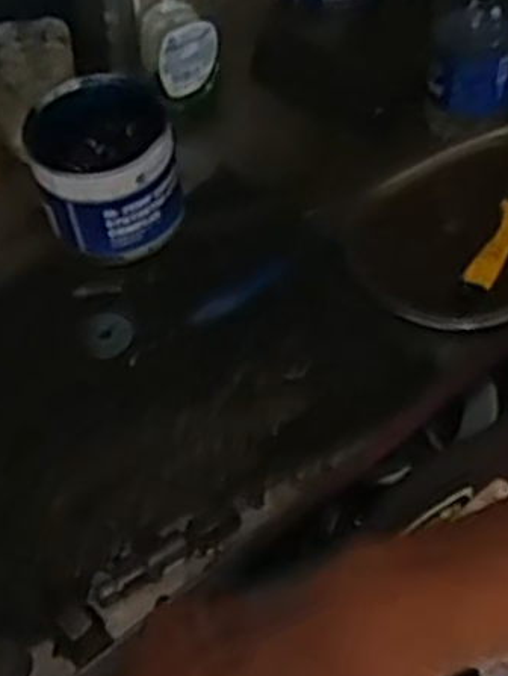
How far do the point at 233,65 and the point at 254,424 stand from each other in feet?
1.080

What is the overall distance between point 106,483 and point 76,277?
177 millimetres

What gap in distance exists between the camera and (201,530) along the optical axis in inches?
25.17

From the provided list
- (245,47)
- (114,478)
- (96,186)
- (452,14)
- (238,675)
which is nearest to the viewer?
(238,675)

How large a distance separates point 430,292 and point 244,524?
0.690 ft

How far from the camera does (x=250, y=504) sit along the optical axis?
655 millimetres

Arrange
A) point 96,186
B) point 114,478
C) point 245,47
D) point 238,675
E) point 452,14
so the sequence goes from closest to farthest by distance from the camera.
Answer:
point 238,675, point 114,478, point 96,186, point 452,14, point 245,47

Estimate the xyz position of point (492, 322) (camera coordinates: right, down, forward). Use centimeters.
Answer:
(15.7, -1.0, 71.1)

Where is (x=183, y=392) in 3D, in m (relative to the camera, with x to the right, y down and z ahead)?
(-0.046, 0.036, 0.694)

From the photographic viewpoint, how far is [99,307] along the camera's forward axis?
2.442 feet

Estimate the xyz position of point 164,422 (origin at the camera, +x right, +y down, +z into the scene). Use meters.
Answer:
(-0.058, 0.054, 0.677)

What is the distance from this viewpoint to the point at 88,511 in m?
0.642

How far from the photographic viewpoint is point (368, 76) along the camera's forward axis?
3.021 feet

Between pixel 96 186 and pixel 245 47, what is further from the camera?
pixel 245 47

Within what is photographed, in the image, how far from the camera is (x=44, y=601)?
1.988 feet

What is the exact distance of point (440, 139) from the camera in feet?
2.742

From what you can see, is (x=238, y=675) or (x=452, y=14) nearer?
(x=238, y=675)

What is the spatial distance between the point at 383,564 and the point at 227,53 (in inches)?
22.68

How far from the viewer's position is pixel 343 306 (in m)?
0.727

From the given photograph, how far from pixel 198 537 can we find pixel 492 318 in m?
0.245

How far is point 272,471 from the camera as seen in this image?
2.174ft

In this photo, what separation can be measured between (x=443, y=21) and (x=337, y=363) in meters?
0.287
